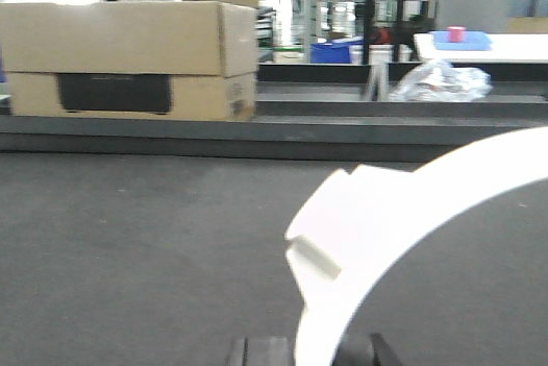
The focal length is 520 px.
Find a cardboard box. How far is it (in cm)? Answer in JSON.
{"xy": [111, 59], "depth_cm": 99.7}
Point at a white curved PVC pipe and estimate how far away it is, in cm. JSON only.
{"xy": [364, 218], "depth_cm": 10.1}
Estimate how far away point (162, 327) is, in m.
0.60
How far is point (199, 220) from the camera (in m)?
0.82
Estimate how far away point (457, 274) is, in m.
0.67
